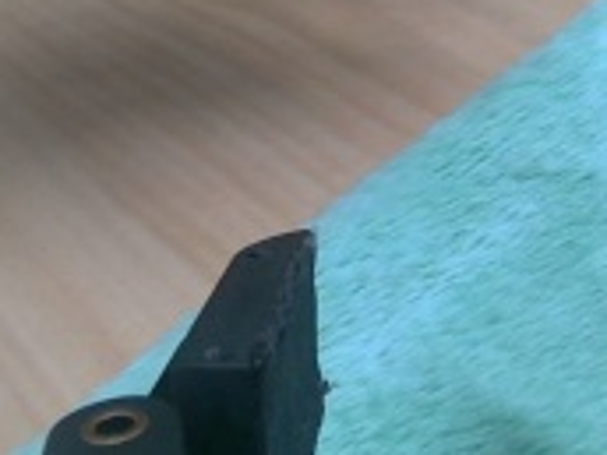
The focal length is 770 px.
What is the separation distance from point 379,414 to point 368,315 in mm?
23

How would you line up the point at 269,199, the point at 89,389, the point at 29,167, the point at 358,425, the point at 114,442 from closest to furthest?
the point at 114,442
the point at 358,425
the point at 89,389
the point at 269,199
the point at 29,167

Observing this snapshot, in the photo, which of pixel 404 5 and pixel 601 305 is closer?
pixel 601 305

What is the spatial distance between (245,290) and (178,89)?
16.1cm

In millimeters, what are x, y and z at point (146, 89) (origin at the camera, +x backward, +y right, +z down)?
(-240, -46, -41)

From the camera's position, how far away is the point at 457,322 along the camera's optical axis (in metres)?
0.16

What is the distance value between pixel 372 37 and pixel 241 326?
17.2 cm

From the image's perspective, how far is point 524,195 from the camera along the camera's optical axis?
0.17 metres

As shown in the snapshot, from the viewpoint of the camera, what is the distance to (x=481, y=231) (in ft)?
0.55

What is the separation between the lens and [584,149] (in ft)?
0.57

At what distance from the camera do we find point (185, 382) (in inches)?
2.83

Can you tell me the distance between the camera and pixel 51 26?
0.27 meters

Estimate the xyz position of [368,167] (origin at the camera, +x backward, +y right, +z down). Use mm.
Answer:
(-200, 18, -15)

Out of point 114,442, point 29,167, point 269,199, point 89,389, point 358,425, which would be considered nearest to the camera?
point 114,442

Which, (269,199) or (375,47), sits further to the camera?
(375,47)

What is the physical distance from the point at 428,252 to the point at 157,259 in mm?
69

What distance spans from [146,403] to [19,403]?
0.387ft

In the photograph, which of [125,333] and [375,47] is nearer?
[125,333]

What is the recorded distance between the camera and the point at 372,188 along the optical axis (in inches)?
7.24

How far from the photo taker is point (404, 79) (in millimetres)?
219

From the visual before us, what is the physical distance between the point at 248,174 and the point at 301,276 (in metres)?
0.12

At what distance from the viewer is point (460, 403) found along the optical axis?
145mm

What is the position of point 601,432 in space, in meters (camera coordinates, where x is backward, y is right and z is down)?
(-0.135, 0.055, 0.038)
